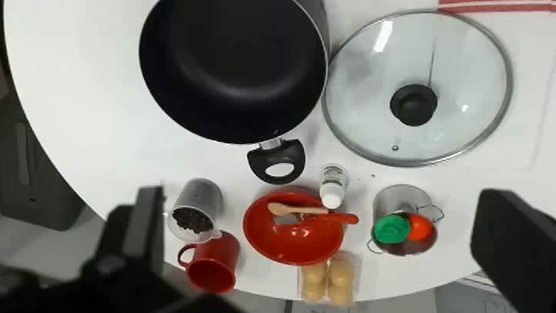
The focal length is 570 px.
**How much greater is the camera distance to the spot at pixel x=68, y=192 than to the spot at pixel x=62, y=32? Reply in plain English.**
Relative to the camera, the spot at pixel x=68, y=192 is deeper than the spot at pixel x=62, y=32 by 36.6 inches.

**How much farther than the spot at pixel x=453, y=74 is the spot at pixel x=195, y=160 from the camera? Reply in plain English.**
Compared with the spot at pixel x=453, y=74, the spot at pixel x=195, y=160 is farther from the lens by 6.9 inches.

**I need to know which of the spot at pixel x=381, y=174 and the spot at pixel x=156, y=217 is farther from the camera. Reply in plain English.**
Out of the spot at pixel x=381, y=174 and the spot at pixel x=156, y=217, the one further from the camera is the spot at pixel x=381, y=174.

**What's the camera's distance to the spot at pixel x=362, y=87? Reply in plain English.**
The spot at pixel x=362, y=87 lies at roughly 32.9 inches from the camera.

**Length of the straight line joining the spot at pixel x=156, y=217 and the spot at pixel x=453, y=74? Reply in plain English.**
distance from the spot at pixel x=156, y=217 to the spot at pixel x=453, y=74 is roughly 28.7 inches

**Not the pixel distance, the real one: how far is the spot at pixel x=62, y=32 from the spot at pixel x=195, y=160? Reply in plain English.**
Straight-line distance, the spot at pixel x=62, y=32 to the spot at pixel x=195, y=160: 12.0 inches.

